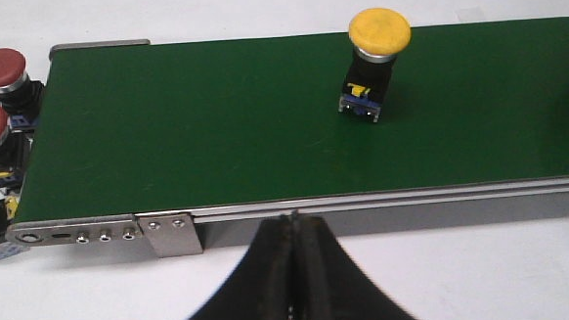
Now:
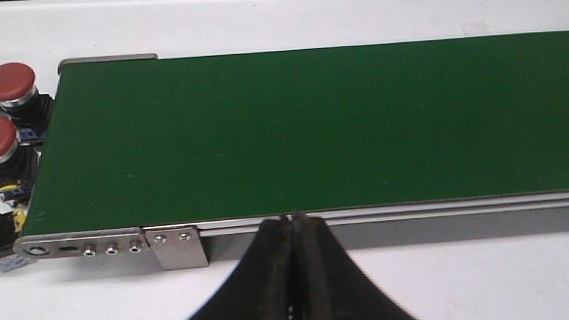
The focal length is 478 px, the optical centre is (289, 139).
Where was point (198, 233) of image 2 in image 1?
[193, 220]
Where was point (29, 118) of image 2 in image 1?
[21, 105]
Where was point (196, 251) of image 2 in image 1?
[191, 238]
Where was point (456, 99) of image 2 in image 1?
[450, 85]
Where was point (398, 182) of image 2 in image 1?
[392, 168]
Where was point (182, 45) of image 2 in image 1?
[175, 31]
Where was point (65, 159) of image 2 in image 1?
[57, 145]
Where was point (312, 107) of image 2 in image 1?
[306, 93]
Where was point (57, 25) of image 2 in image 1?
[47, 11]
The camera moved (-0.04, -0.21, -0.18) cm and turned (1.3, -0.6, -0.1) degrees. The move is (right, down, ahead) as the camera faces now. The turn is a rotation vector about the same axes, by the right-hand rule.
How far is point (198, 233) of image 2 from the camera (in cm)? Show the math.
Match in image 1: (193, 220)
Lens distortion: small
Corrected for the turn = (193, 220) rotated by (-1.3, 0.6, 0.1) degrees = (198, 231)
Parallax in y = 231 - 233 = -2 px, too small to triangulate
Depth: about 31.8 cm
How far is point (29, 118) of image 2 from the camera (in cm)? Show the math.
Match in image 1: (21, 105)
Lens distortion: small
Corrected for the turn = (21, 105) rotated by (-1.3, 0.6, 0.1) degrees = (28, 116)
Parallax in y = 116 - 118 = -2 px, too small to triangulate
Depth: about 39.1 cm
